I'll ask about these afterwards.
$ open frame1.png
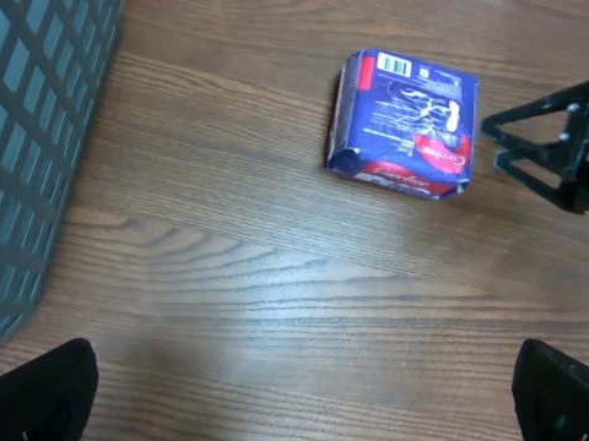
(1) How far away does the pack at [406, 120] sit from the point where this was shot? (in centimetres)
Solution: 35.8
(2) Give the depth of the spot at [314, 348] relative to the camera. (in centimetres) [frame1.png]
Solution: 35.4
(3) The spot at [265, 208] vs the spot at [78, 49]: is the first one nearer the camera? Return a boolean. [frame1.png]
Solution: false
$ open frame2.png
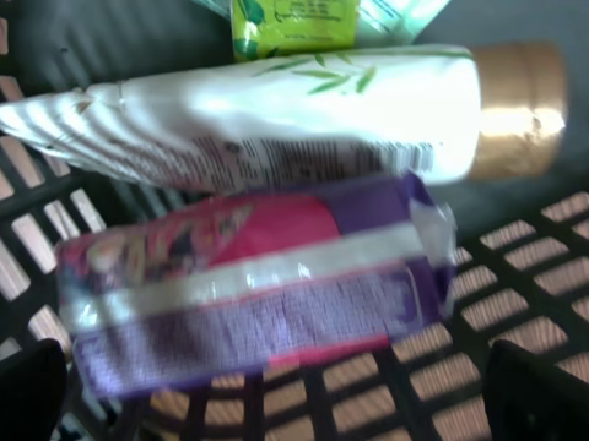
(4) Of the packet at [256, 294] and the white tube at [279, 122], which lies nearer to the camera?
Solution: packet
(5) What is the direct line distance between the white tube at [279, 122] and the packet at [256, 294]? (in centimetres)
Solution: 6.1
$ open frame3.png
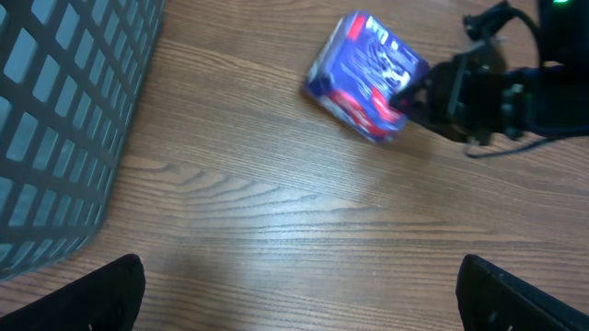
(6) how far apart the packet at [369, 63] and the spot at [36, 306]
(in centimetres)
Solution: 36.7
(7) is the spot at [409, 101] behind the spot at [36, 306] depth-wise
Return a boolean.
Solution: true
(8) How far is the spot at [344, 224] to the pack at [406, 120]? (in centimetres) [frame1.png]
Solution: 11.2
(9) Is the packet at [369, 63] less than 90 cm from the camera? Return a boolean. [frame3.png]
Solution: true
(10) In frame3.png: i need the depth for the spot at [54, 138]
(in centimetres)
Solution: 19.9
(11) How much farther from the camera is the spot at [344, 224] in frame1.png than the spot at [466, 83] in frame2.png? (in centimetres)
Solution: 25.5
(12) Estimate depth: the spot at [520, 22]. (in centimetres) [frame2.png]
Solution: 22.3
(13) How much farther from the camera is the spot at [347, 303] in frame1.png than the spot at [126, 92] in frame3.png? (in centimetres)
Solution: 6.5
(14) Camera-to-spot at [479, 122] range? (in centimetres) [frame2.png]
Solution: 13.2
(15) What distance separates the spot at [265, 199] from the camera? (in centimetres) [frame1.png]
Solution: 37.9
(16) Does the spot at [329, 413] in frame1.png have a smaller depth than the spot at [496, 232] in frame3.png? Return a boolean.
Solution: true
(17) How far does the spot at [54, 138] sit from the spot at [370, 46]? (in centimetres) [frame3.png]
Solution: 33.2
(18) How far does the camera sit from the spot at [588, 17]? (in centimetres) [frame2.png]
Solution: 22.5
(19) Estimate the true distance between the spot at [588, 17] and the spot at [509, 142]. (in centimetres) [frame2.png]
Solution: 15.3
